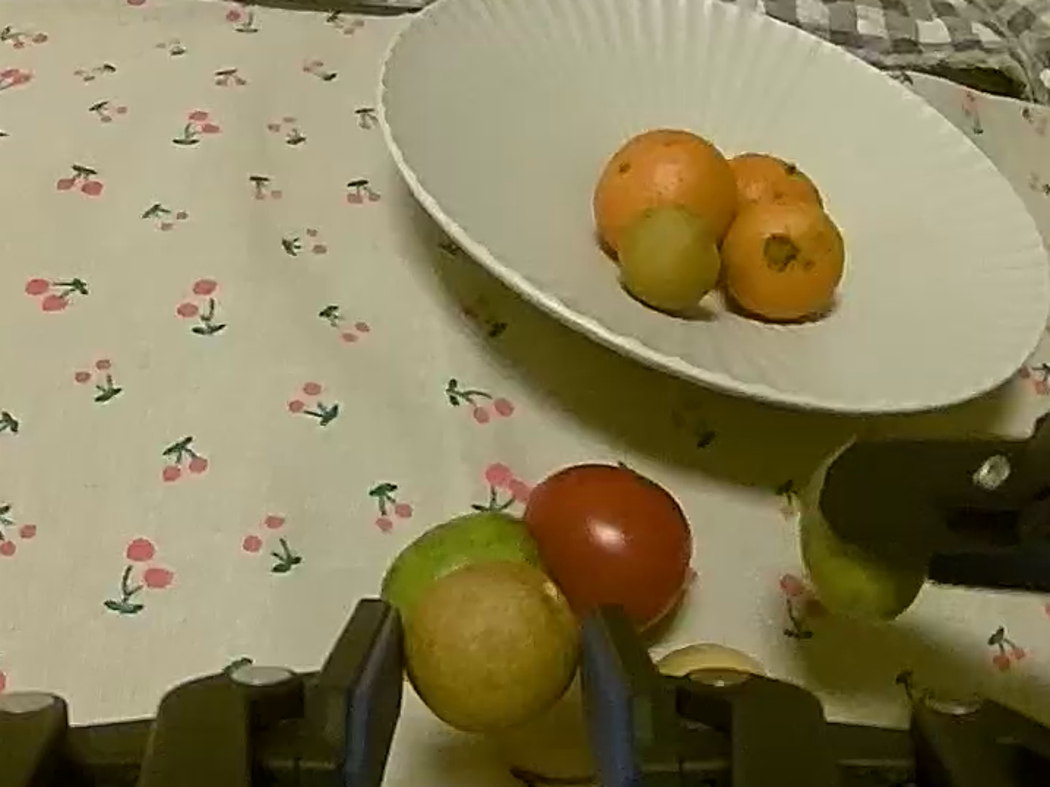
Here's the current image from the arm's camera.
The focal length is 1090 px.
[request] Going by the picture alone, is the white ribbed plate located at <511, 91> up or down from the brownish-green round fruit located at <666, 250>? One word.
[reply] up
[request] Does the brownish-green round fruit located at <666, 250> have a width smaller than 1 cm? Return a boolean.
[reply] false
